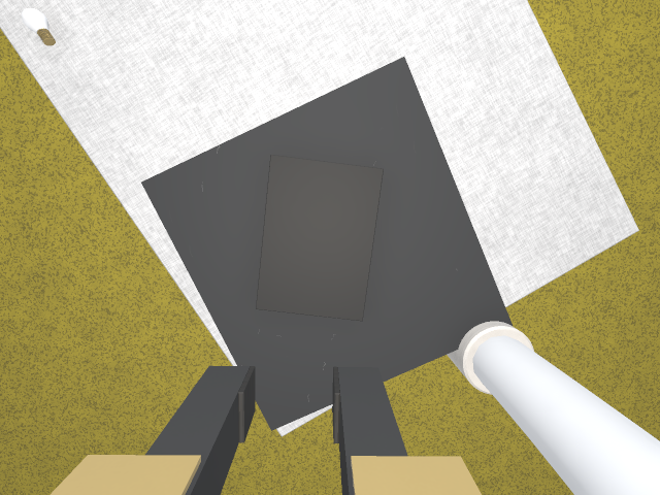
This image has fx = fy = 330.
How far from the camera would you say the bulb @ (x=38, y=25) is? Measure in inches. Leave out the unit. -> 13.8
From the camera's viewpoint, is the point at (x=468, y=314) closer in than the point at (x=653, y=377)? Yes or no? -> yes
Check if the point at (x=641, y=93) is closer to camera than the point at (x=620, y=467). Yes or no? -> no
How far back from the lens is the point at (x=606, y=263)? Measure in inches. Leave out the unit. -> 42.1
Under 8 in from the camera, the point at (x=518, y=295)? Yes or no? -> no
How far is the point at (x=655, y=208) from where the picture was taken? Measure in inches. Leave out the unit. -> 41.3
